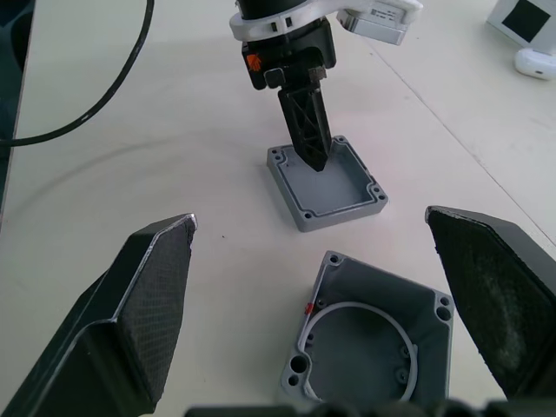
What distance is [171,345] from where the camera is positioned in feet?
0.266

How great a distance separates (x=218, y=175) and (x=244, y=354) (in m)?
0.139

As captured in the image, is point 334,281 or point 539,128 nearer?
point 334,281

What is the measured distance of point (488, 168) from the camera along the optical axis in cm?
31.9

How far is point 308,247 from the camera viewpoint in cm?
24.0

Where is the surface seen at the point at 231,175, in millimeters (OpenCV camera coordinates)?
(-38, -25, 276)

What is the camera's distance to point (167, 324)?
0.255 ft

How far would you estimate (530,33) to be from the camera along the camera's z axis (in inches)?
17.64

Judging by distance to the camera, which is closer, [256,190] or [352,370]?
[352,370]

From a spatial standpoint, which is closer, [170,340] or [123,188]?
[170,340]

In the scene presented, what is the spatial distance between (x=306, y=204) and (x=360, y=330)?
0.098 metres

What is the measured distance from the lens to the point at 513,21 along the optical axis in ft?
1.527

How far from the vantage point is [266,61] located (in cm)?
21.4

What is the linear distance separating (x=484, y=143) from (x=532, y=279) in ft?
1.089

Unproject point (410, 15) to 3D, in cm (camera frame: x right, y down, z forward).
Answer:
(8.0, -11.6, 20.6)

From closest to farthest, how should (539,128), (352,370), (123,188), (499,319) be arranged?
(499,319) < (352,370) < (123,188) < (539,128)

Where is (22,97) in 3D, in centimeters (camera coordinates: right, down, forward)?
(-23.2, -9.8, 30.6)

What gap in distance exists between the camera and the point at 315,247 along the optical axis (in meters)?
0.241

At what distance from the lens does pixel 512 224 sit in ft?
0.251

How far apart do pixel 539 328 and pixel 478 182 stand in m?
0.280

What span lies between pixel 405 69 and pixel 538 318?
1.362 ft

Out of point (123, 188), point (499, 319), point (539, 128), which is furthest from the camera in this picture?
point (539, 128)

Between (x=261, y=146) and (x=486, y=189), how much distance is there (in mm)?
202
